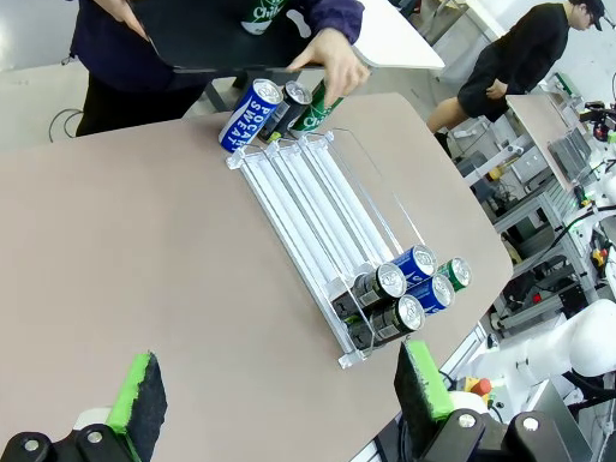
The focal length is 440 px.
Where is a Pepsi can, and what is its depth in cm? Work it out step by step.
Location: (417, 262)
Endpoints: (407, 249), (427, 278)
Span in the image = sqrt((427 - 407)**2 + (278 - 249)**2) = 35 px
Actual span ~ 5.1 cm
Depth = focal length * actual span / span in the image = 440 * 5.1 / 35 = 64.1 cm
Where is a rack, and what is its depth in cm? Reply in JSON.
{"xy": [334, 232], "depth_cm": 73.9}
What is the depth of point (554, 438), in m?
0.084
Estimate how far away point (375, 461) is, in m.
0.740
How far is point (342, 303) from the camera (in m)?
0.641
